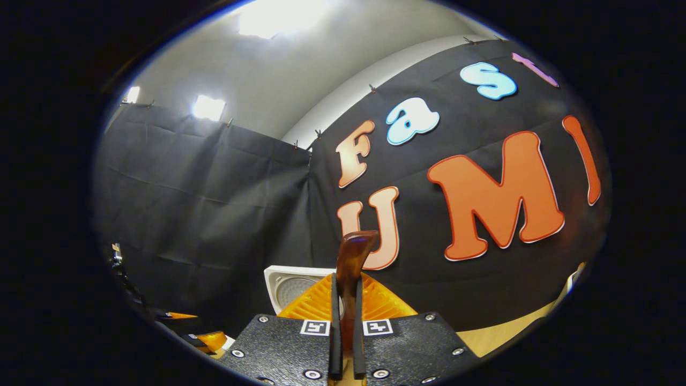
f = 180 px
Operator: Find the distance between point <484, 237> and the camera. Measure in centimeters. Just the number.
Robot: 31.5
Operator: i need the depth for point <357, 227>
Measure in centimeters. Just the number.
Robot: 67.9
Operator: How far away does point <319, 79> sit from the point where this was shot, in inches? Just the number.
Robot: 74.0
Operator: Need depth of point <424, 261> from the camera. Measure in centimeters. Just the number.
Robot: 44.2
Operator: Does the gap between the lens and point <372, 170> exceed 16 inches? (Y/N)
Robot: Y
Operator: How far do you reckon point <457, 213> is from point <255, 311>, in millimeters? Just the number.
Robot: 1038
